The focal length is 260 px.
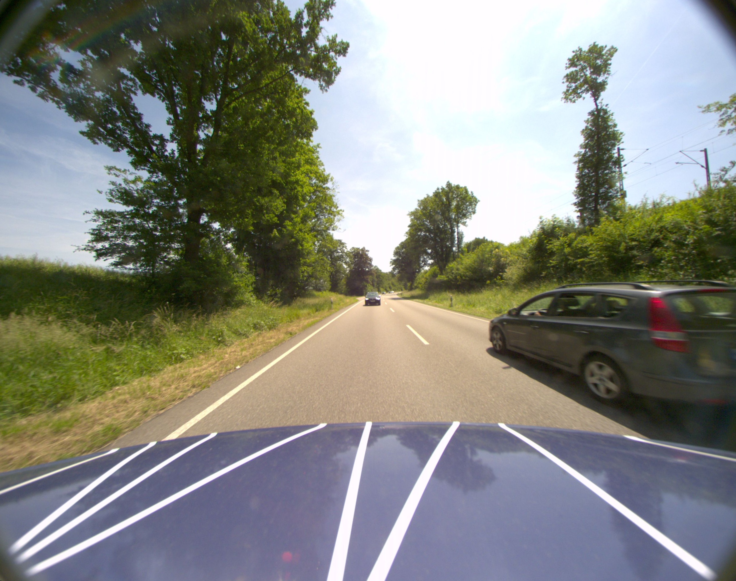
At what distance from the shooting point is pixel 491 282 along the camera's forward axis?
2671 cm

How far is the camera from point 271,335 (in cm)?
1057

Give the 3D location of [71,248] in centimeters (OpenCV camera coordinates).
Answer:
(-1321, -198, 1146)

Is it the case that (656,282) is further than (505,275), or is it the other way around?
(505,275)

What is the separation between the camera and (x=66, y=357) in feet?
14.3

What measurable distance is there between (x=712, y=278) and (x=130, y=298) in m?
22.6

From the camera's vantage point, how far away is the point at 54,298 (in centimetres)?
775

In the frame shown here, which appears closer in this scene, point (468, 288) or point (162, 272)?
point (162, 272)

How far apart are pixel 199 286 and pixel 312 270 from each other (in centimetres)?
1537

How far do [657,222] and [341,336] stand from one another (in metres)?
16.4

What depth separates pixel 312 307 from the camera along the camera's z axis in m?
19.9

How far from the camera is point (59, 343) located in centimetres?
433

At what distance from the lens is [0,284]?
7.27 metres

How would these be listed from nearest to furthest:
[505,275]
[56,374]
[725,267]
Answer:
1. [56,374]
2. [725,267]
3. [505,275]

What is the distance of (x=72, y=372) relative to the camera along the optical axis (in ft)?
14.6

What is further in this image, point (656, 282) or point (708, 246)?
point (656, 282)

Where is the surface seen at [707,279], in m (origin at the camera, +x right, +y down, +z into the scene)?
(12.57, -0.52, 9.60)

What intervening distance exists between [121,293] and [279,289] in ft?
28.8

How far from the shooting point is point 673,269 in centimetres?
1088

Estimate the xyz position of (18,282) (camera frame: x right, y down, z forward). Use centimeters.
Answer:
(-1047, -34, 772)

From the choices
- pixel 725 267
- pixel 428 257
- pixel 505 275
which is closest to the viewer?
pixel 725 267

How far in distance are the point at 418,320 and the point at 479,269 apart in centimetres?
1964

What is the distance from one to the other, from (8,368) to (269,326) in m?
7.93
